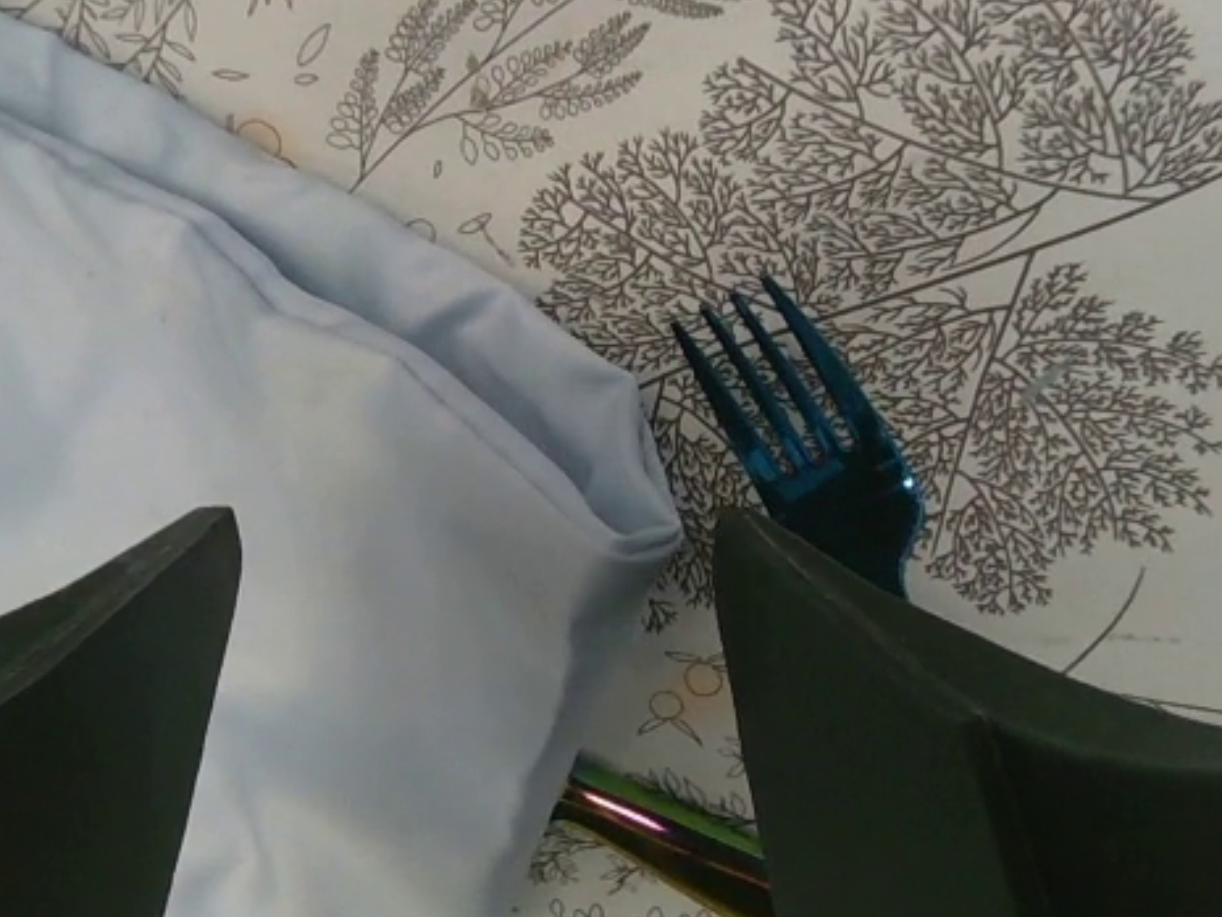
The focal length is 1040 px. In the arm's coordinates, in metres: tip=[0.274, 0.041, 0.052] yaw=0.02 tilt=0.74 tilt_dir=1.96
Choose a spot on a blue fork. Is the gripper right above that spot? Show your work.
Blue fork: pixel (813, 442)
Going straight down, the gripper lands at: (511, 496)
Offset right in the picture ~ 0.046 m
Offset up in the picture ~ 0.008 m
Picture right, in the arm's axes = (cos(yaw), sin(yaw)) = (cos(0.02), sin(0.02)) = (1.000, 0.020)
Picture up, in the arm's axes = (-sin(yaw), cos(yaw)) = (-0.020, 1.000)
Move = offset right * picture right + offset up * picture up = 0.046 * (1.000, 0.020) + 0.008 * (-0.020, 1.000) = (0.046, 0.009) m
Target = tip + move = (0.274, 0.041) + (0.046, 0.009) = (0.320, 0.050) m
Length of the move = sqrt(0.046**2 + 0.009**2) = 0.047 m
Lined up (within 0.02 m)? 0.047 >= 0.02, so no
